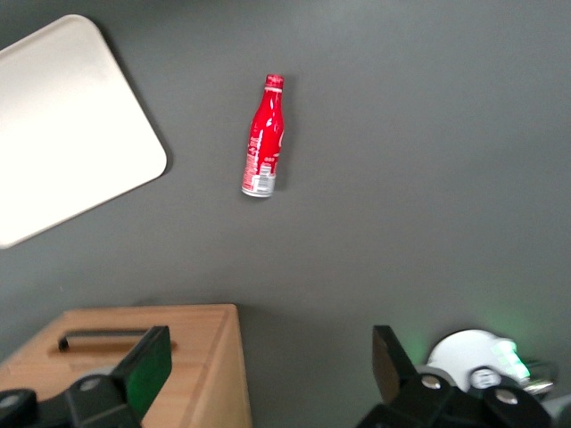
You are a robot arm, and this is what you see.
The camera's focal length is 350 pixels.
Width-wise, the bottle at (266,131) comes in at 4.9 centimetres.
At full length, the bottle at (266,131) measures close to 18.4 centimetres.
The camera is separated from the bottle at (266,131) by 51.4 centimetres.
